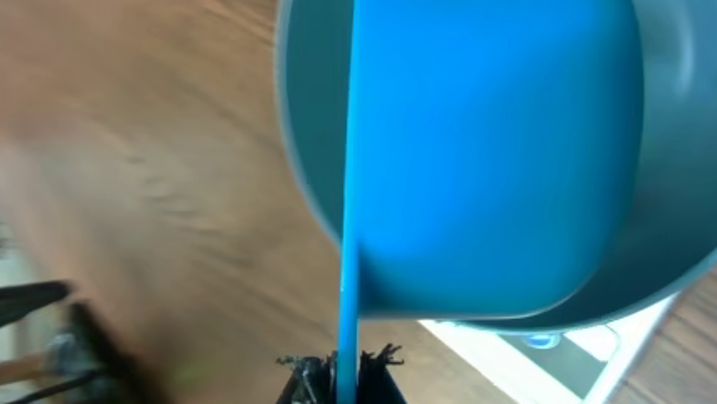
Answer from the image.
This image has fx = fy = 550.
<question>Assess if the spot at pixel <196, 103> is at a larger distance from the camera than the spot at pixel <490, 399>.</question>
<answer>yes</answer>
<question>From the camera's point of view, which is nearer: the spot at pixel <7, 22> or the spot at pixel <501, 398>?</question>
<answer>The nearer one is the spot at pixel <501, 398>.</answer>
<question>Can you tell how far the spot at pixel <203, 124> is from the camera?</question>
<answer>415 millimetres.</answer>
